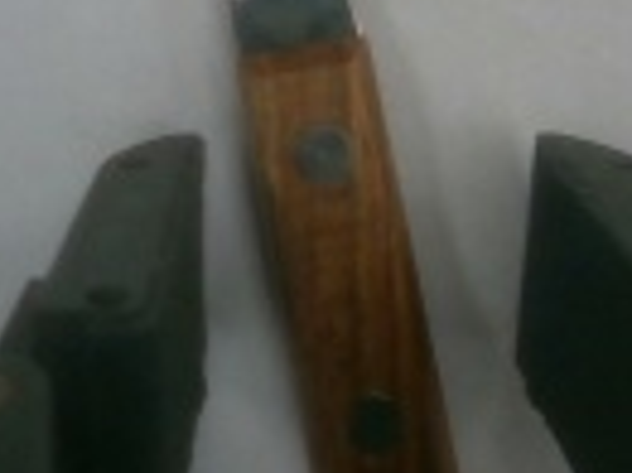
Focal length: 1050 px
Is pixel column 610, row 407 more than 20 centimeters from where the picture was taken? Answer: No
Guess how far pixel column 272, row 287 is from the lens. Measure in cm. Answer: 11.5 centimeters
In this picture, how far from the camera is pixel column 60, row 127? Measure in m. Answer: 0.112 meters
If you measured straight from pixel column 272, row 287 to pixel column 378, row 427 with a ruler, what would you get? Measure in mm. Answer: 19 millimeters
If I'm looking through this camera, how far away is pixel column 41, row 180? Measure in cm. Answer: 11.3 centimeters
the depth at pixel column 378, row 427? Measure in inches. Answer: 4.2 inches
